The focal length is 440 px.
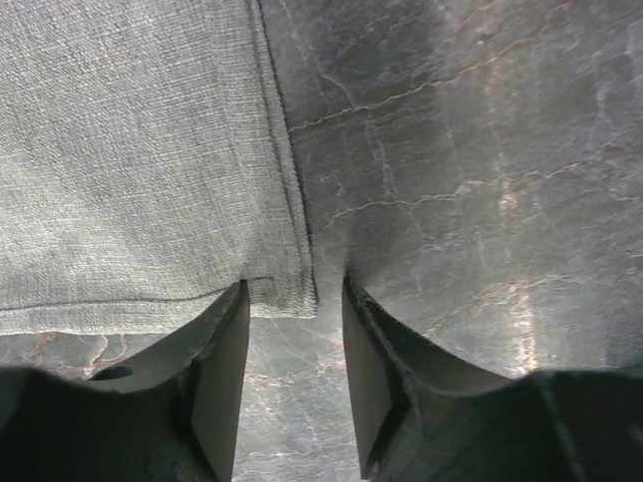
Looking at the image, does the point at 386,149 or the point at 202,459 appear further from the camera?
the point at 386,149

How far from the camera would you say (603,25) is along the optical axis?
10.2cm

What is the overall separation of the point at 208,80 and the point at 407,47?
54 mm

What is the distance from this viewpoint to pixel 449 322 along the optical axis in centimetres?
15.5

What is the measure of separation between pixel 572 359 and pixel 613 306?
0.085 feet

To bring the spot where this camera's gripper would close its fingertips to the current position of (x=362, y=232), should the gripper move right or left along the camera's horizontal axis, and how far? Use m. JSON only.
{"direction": "right", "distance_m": 0.022}

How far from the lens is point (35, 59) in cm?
12.1

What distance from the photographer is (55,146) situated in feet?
0.442

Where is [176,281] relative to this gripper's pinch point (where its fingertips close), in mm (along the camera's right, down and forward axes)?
(-44, -2, 8)

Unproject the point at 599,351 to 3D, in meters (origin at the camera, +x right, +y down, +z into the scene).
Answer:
(0.095, 0.038, 0.153)

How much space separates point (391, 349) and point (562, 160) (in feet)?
0.242

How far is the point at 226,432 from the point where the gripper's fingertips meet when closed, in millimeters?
59

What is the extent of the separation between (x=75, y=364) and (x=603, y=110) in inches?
8.86

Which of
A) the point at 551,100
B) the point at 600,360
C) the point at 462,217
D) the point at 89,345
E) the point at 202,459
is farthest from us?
the point at 89,345

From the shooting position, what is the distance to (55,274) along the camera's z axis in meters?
0.163

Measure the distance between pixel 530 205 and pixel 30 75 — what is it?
151mm

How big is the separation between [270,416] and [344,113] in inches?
5.65

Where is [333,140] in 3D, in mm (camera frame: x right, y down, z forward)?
(3, -29, 124)

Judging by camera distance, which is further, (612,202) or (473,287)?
(473,287)

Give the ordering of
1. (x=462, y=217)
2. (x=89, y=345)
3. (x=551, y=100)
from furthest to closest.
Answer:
(x=89, y=345)
(x=462, y=217)
(x=551, y=100)

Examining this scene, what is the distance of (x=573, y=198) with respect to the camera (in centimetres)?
12.5

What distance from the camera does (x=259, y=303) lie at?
0.161m

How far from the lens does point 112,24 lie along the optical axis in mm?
114

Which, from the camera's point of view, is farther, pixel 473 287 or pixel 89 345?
pixel 89 345

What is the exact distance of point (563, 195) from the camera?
0.410 feet

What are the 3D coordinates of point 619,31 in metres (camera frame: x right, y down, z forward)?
(0.068, -0.048, 0.102)

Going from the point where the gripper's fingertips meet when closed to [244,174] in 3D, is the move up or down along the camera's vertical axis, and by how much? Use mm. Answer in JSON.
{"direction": "up", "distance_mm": 38}
